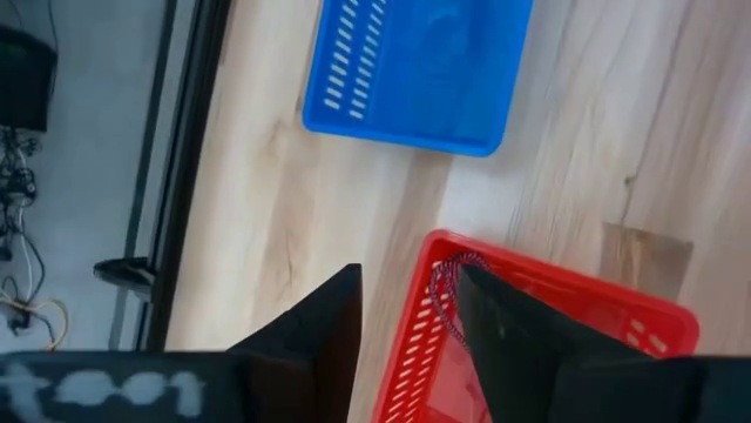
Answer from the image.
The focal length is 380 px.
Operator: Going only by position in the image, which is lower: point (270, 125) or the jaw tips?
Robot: The jaw tips
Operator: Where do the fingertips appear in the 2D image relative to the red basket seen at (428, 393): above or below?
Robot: Above
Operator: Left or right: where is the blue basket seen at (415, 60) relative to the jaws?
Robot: Right
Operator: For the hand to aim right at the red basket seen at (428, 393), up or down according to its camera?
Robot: Down
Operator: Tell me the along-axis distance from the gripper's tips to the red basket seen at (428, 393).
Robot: 9.3 centimetres
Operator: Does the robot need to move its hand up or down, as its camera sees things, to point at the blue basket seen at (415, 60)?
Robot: Up
